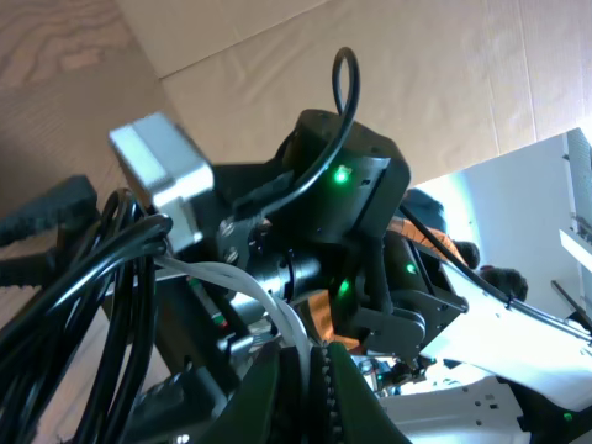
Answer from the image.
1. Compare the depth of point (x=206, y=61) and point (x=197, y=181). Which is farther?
Point (x=206, y=61).
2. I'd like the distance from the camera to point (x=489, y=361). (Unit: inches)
11.9 inches.
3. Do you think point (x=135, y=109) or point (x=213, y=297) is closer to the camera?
Point (x=213, y=297).
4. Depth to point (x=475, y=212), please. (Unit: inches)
149.4 inches.
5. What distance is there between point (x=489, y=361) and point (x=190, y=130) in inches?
27.2 inches.
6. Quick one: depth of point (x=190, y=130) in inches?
32.0 inches.
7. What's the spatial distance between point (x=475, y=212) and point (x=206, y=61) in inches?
141.3 inches.
